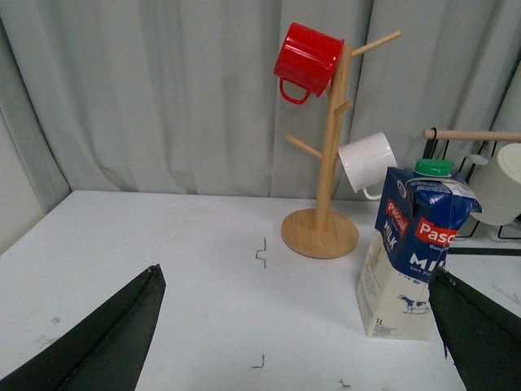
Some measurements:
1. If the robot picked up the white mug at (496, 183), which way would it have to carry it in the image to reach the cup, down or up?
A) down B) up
B) up
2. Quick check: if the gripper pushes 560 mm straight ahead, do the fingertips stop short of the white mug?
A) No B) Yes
A) No
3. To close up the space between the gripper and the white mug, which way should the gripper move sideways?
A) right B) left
A) right
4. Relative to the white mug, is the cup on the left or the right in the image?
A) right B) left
B) left
